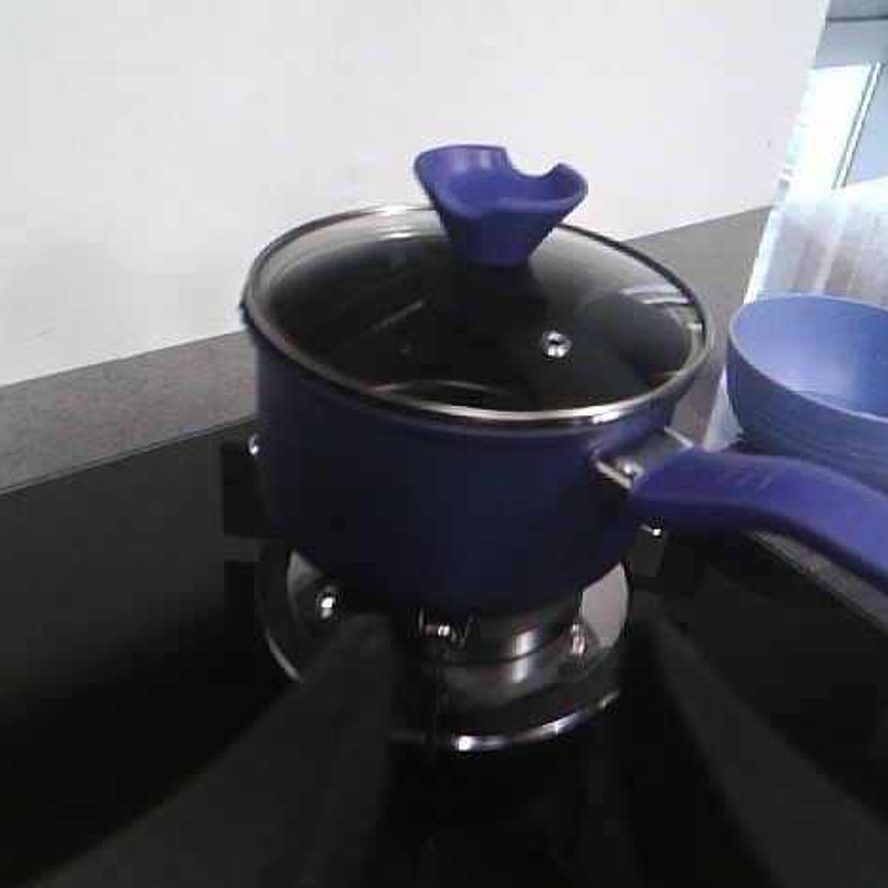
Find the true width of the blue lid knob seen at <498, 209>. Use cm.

Side to side, the width of the blue lid knob seen at <498, 209> is about 4.7 cm.

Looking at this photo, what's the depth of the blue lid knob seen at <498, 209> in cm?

From where the picture was taken, the blue lid knob seen at <498, 209> is about 30.0 cm away.

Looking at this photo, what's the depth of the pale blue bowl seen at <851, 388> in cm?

From the viewpoint of this photo, the pale blue bowl seen at <851, 388> is 58.6 cm away.

